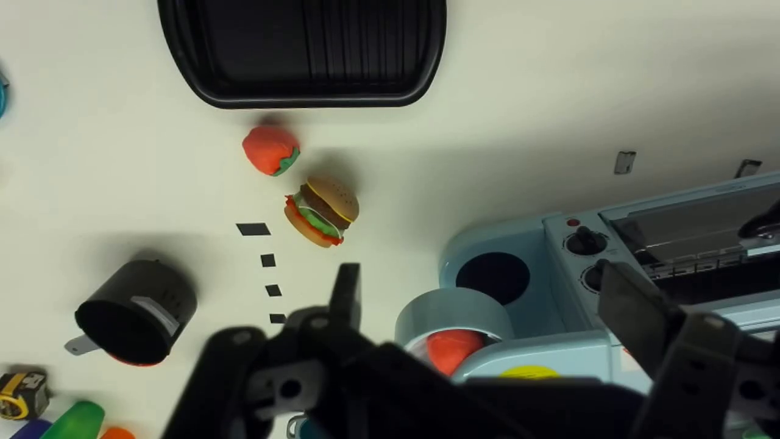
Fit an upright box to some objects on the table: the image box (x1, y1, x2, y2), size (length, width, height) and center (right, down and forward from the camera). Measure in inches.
orange plastic object: [243, 126, 299, 176]; [2.1, 1.4, 1.9]; [-4.9, -3.1, 18.7] in
toy hamburger: [285, 177, 359, 248]; [2.7, 2.2, 3.2]; [-2.7, -1.0, 19.2] in

